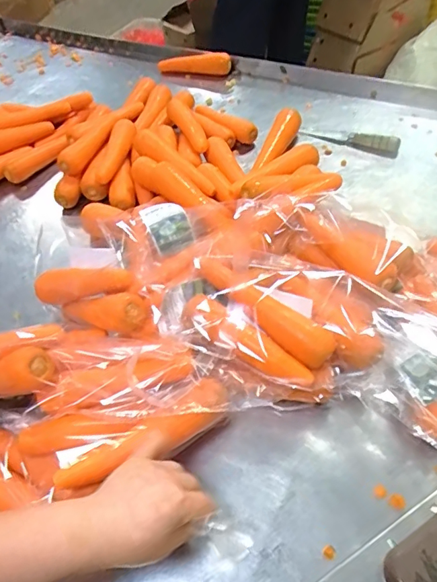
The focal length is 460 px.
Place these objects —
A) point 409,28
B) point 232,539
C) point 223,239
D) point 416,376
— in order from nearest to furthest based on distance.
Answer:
point 232,539 → point 416,376 → point 223,239 → point 409,28

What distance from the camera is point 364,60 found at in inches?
79.55

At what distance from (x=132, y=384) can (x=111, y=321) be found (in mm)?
93

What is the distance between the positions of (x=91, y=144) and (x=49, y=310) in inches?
14.81

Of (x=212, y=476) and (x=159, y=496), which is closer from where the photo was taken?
(x=159, y=496)

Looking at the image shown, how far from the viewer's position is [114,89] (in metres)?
1.22

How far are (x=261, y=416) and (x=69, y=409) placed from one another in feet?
0.74

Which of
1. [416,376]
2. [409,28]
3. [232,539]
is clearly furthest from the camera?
[409,28]

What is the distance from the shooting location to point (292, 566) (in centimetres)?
45.9

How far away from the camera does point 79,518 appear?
1.220ft

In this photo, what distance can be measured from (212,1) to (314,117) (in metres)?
1.47

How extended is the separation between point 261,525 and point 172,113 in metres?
0.81

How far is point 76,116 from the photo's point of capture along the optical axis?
3.356 feet

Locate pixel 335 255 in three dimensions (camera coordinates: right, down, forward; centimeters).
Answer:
(16.2, -4.9, 63.8)

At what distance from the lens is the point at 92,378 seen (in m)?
0.53

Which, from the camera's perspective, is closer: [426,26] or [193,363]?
[193,363]

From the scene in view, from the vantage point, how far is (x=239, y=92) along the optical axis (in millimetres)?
1119

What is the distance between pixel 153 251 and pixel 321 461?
337 millimetres

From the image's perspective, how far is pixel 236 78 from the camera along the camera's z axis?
1147 mm

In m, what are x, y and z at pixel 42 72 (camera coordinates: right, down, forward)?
(-0.496, -0.613, 1.297)

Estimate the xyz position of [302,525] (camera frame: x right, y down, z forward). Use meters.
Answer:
(0.088, 0.246, 0.484)

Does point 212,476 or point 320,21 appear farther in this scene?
point 320,21

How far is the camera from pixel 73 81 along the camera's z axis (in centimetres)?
122.9
